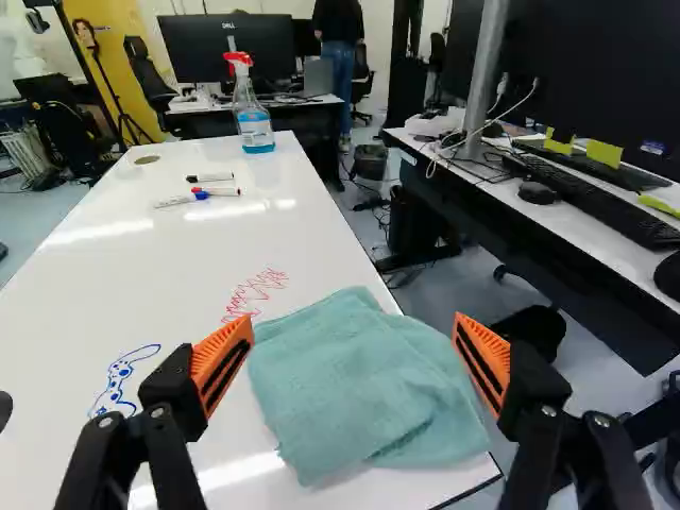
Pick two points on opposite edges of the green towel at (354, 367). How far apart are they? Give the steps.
Actual size ~ 19.7 cm
Opposite edges: (326, 296), (394, 468)
Size in the image = sqrt((394 - 326)**2 + (468 - 296)**2) = 185 px
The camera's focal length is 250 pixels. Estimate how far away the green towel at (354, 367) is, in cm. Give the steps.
Depth = focal length * actual size / size in the image = 250 * 19.7 / 185 = 26.6 cm
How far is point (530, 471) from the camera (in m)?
0.08
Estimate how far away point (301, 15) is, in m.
4.19
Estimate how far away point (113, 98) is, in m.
2.92
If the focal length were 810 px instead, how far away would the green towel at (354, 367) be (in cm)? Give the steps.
Depth = focal length * actual size / size in the image = 810 * 19.7 / 185 = 86.3 cm
